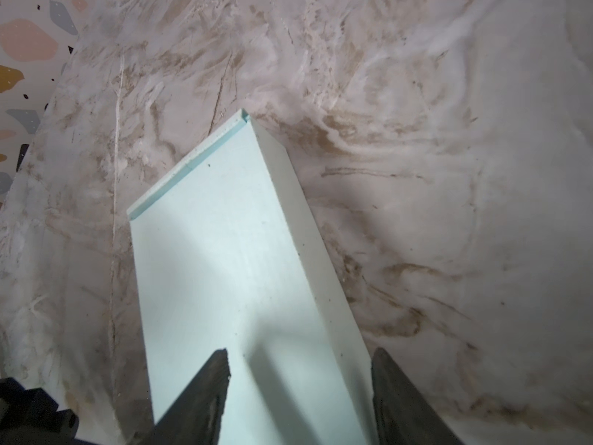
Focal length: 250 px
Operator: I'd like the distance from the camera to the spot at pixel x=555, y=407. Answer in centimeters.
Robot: It's about 8.9 cm away.
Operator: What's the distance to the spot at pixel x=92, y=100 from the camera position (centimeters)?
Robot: Around 30.5 cm.
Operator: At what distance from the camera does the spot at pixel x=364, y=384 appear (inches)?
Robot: Around 3.9 in.
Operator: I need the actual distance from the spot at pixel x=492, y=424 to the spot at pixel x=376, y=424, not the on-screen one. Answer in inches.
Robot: Approximately 1.9 in.
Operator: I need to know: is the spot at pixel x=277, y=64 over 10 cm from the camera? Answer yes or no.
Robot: yes
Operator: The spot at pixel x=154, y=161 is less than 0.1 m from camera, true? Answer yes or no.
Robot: no
